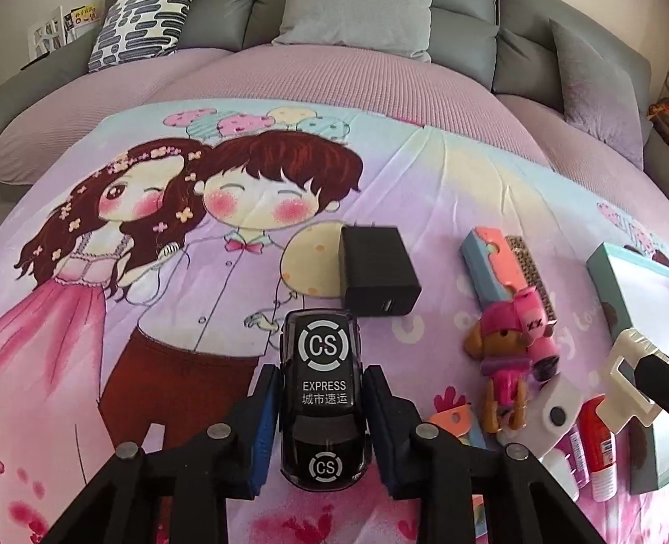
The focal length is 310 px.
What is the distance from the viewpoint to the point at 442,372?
0.160m

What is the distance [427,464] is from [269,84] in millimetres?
517

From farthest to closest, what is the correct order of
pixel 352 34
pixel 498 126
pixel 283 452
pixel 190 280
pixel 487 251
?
pixel 352 34 → pixel 498 126 → pixel 487 251 → pixel 190 280 → pixel 283 452

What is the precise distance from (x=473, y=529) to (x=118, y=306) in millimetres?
206

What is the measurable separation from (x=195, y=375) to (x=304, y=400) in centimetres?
8.1

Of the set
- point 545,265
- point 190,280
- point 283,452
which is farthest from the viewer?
point 545,265

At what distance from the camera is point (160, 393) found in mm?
133

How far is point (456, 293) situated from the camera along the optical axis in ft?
0.644

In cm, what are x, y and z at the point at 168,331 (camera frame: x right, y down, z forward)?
(-9.5, 3.3, 15.6)

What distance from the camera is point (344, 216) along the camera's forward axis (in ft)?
0.739

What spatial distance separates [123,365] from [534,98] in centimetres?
110.9

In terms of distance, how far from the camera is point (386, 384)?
3.90 inches

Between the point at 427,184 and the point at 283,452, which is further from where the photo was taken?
the point at 427,184

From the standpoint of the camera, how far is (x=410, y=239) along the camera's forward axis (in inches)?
8.63

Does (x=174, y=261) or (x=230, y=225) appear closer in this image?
(x=174, y=261)

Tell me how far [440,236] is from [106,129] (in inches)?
17.02

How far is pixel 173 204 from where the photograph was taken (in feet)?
0.709

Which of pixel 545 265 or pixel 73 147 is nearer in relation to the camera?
pixel 545 265

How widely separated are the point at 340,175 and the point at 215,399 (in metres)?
0.198

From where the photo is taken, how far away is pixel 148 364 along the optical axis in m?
0.141

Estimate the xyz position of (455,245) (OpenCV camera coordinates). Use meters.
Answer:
(0.092, -0.021, 0.221)

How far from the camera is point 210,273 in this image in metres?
0.185

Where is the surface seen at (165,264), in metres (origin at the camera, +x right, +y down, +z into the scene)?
(-0.113, -0.007, 0.184)
